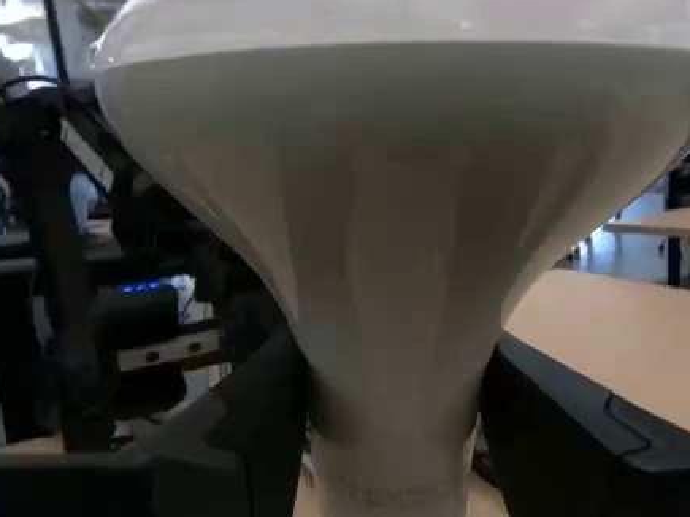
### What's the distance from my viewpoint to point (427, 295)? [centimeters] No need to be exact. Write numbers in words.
seven centimetres

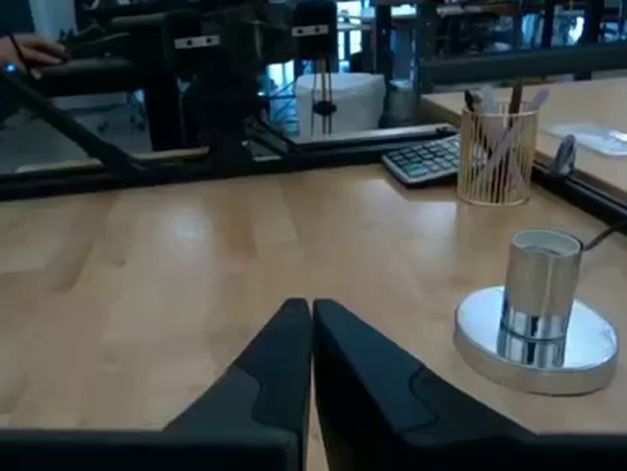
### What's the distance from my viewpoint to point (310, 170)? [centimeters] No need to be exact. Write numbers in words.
seventy-four centimetres

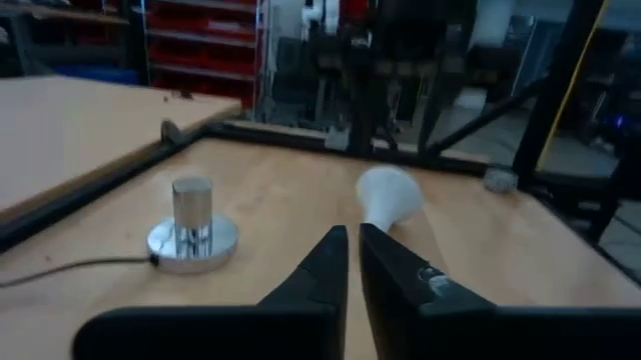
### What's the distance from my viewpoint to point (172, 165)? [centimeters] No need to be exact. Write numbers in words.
fifty-seven centimetres

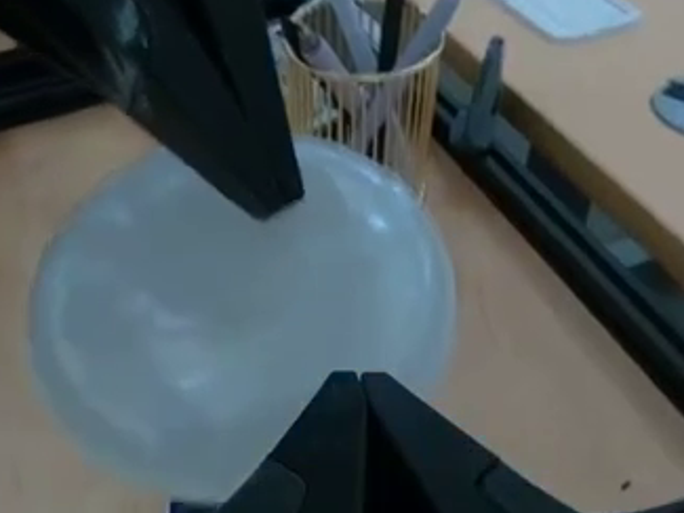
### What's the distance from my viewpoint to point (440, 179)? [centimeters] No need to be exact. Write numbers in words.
forty-two centimetres

